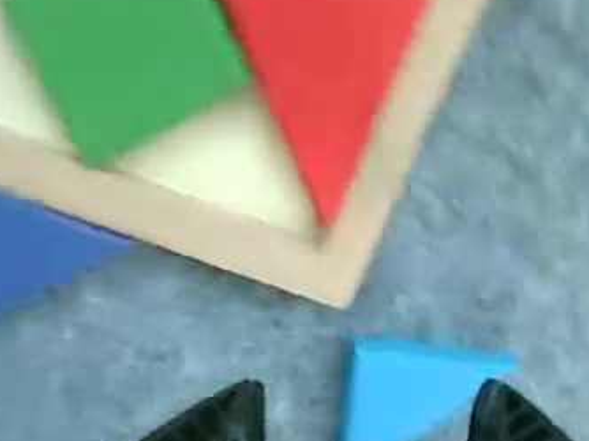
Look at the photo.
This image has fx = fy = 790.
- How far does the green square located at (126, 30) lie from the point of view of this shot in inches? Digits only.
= 5.8
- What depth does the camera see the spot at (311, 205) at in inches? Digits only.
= 6.4
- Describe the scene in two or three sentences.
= A wooden tray with green and red puzzle pieces sits on a mottled blue-grey surface. A dark blue piece and a light blue piece lie outside the tray. Two black gripper tips show at the bottom edge.
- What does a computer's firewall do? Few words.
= Filters network traffic
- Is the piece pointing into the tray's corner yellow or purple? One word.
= Red
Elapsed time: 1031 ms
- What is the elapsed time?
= 1031 ms
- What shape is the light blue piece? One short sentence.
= The light blue piece looks like a triangle.
